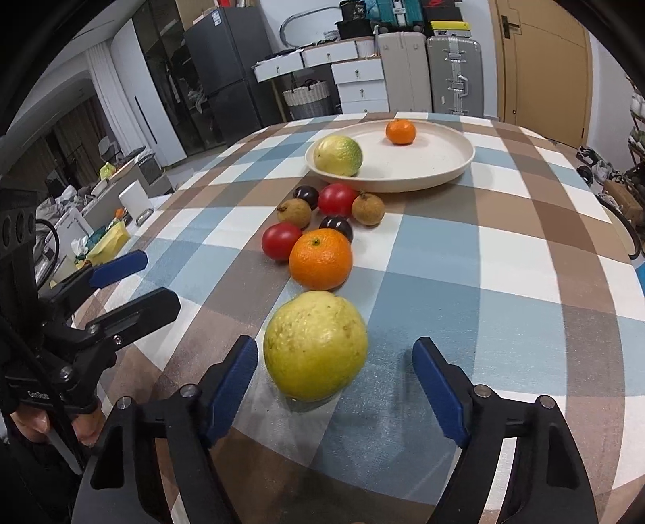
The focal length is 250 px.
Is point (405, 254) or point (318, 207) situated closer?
point (405, 254)

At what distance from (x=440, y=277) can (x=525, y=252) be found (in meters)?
0.089

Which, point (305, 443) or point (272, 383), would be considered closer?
point (305, 443)

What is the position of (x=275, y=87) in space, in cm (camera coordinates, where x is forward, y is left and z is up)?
(173.1, 54.8, 177.0)

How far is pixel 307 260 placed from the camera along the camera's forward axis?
161 millimetres

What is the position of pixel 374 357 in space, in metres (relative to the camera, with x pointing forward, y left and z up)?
(0.145, -0.025, -0.048)

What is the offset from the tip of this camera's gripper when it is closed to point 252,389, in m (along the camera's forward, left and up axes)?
(0.016, 0.055, -0.037)

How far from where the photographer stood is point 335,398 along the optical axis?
13.3cm

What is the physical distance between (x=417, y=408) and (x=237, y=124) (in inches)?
105.50

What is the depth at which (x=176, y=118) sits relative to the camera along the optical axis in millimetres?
2168

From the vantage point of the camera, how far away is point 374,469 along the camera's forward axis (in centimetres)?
10.1

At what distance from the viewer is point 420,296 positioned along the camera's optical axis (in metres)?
0.165

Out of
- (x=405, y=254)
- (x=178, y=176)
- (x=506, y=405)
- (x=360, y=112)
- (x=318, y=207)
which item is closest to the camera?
(x=506, y=405)

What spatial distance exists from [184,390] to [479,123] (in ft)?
1.984

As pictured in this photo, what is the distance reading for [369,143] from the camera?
13.44 inches

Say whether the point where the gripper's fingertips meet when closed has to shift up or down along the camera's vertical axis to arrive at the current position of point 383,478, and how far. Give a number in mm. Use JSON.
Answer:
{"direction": "down", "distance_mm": 69}

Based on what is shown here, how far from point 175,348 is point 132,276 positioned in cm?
19.7

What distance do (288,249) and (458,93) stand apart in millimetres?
1886

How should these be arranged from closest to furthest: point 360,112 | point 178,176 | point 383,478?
point 383,478, point 360,112, point 178,176

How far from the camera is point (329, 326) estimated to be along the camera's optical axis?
108mm

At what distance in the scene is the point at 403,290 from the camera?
0.171 meters

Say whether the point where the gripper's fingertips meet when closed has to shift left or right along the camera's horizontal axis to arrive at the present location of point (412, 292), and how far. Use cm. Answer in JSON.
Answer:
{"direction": "right", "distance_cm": 5.4}

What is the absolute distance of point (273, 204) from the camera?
286mm

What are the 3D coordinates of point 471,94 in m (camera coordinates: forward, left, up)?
(1.179, -0.967, 1.299)

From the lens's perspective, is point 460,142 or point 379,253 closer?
point 379,253

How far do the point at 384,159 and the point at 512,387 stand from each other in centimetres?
29.6

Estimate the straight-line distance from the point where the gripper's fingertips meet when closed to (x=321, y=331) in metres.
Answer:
0.027
